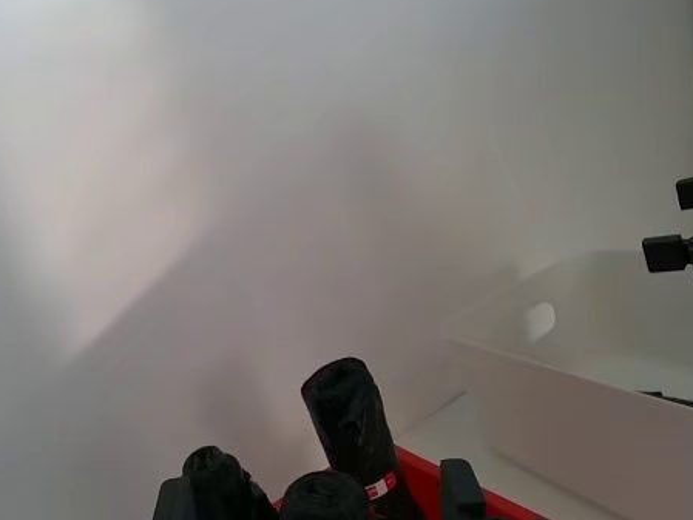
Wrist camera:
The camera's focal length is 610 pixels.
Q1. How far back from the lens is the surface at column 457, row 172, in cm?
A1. 61.2

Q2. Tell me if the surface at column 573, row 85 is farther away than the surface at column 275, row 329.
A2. yes

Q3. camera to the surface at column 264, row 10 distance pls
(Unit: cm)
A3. 49.8

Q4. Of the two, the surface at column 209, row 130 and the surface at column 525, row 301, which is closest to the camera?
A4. surface at column 209, row 130

